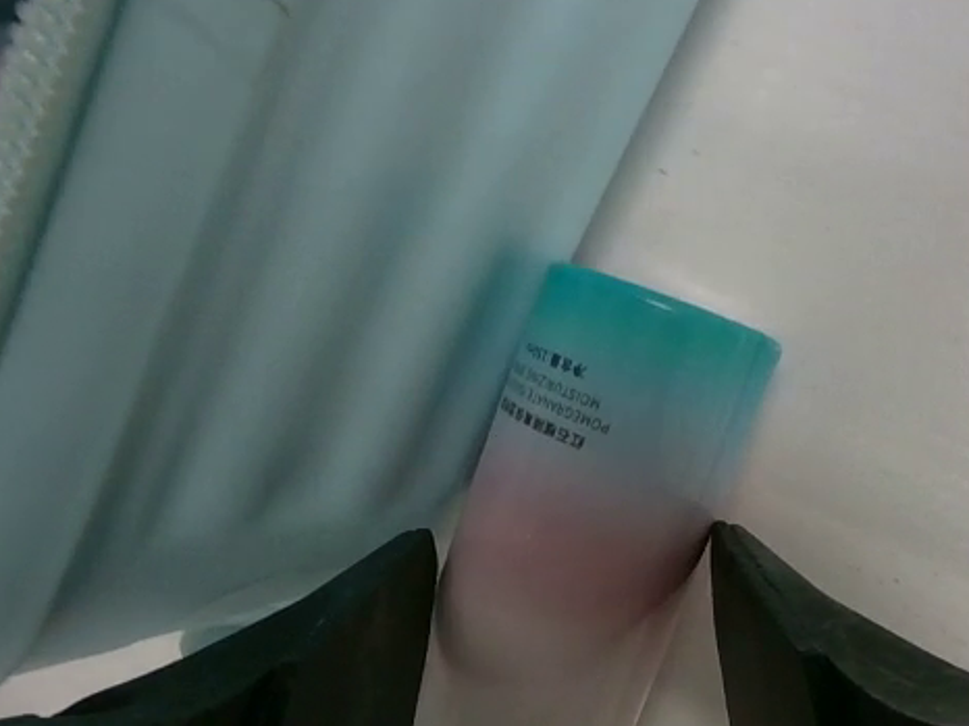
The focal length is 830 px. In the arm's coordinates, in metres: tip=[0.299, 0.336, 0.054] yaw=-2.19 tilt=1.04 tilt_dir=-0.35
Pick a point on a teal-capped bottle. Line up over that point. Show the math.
Teal-capped bottle: pixel (608, 456)
Spot straight below the gripper: (572, 547)
Gap right in the picture ~ 0.015 m
Gap up in the picture ~ 0.014 m
Picture right, in the arm's axes = (cos(yaw), sin(yaw)) = (cos(-2.19), sin(-2.19)) = (-0.580, -0.814)
Picture up, in the arm's axes = (-sin(yaw), cos(yaw)) = (0.814, -0.580)
Move = gap right * picture right + gap up * picture up = 0.015 * (-0.580, -0.814) + 0.014 * (0.814, -0.580) = (0.003, -0.020) m
New position = tip + move = (0.299, 0.336) + (0.003, -0.020) = (0.302, 0.316) m
Length of the move = sqrt(0.003**2 + (-0.020)**2) = 0.02022 m
Lined up before the move (within 0.02 m)? 0.02022 >= 0.02, so no
